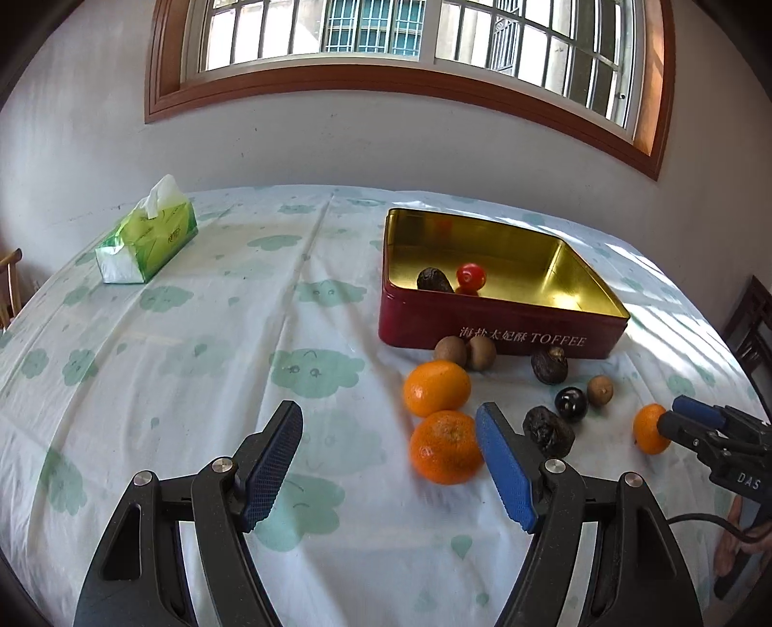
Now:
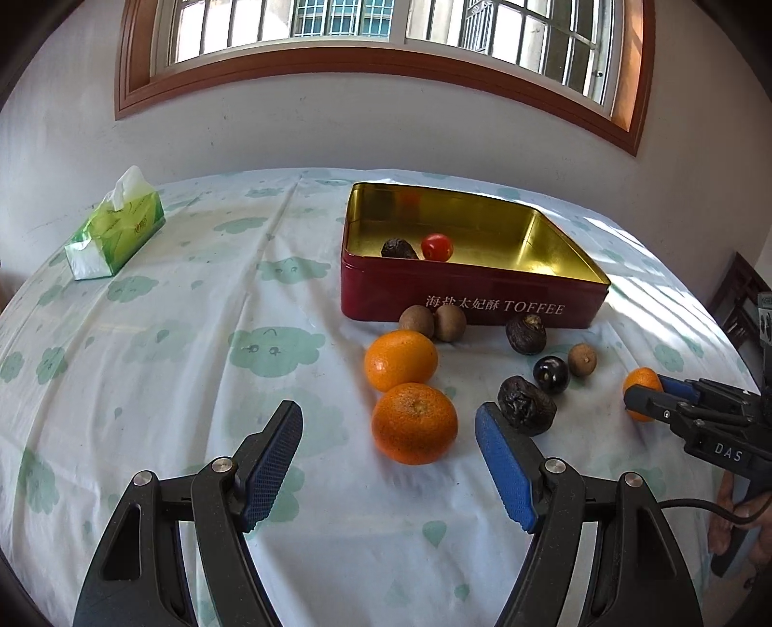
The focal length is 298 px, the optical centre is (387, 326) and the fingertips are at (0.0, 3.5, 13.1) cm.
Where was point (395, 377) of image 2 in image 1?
[433, 405]
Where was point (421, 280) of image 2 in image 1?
[456, 312]
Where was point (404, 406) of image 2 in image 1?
[442, 432]
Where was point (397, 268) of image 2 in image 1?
[435, 301]
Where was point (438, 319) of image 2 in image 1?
[471, 350]
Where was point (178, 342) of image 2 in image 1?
[217, 358]
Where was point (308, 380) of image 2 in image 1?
[348, 403]
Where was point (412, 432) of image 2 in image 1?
[450, 457]
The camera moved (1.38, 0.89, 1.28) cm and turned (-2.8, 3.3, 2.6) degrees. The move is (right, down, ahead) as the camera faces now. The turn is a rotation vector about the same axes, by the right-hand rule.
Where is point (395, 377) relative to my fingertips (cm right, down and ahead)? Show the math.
Match in image 1: (433, 405)
Lens distortion: too large to triangulate
Depth ≈ 14.9 cm
Right of the camera = (x − centre x) × depth ÷ focal length = (395 − 387) × 14.9 ÷ 298 = 0.4 cm
Down from the camera = (y − centre y) × depth ÷ focal length = (377 − 326) × 14.9 ÷ 298 = 2.5 cm
From the fingertips = (right, down, depth) − fingertips = (0.4, 2.5, 14.9) − (0.0, 3.5, 13.1) = (0.4, -1.0, 1.8) cm
If I closed now, would that point be between the fingertips? no
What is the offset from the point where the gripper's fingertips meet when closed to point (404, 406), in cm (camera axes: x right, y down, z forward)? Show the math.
Match in image 1: (442, 432)
Lens distortion: too large to triangulate
Depth ≈ 13.1 cm
Right of the camera = (x − centre x) × depth ÷ focal length = (404 − 387) × 13.1 ÷ 298 = 0.7 cm
Down from the camera = (y − centre y) × depth ÷ focal length = (406 − 326) × 13.1 ÷ 298 = 3.5 cm
From the fingertips = (right, down, depth) − fingertips = (0.7, 3.5, 13.1) − (0.0, 3.5, 13.1) = (0.7, 0.0, 0.0) cm
If I closed now, would that point be between the fingertips? yes
